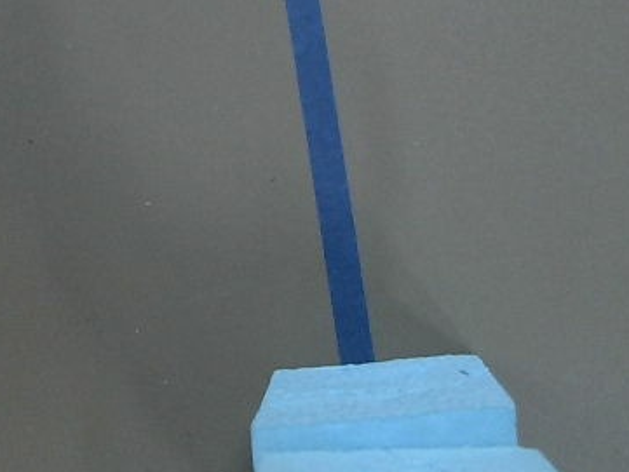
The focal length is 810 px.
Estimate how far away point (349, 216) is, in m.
0.24
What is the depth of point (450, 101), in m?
0.24
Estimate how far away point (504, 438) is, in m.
0.18
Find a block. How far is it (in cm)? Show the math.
Position in the image: (415, 403)
Edge pixels: (255, 418), (508, 398)
Size in pixels = √((508 − 255)² + (418 − 398)²) = 254 px
Actual size ≈ 5.8 cm
Depth = focal length × actual size / size in pixels = 810 × 5.8 / 254 = 18.5 cm
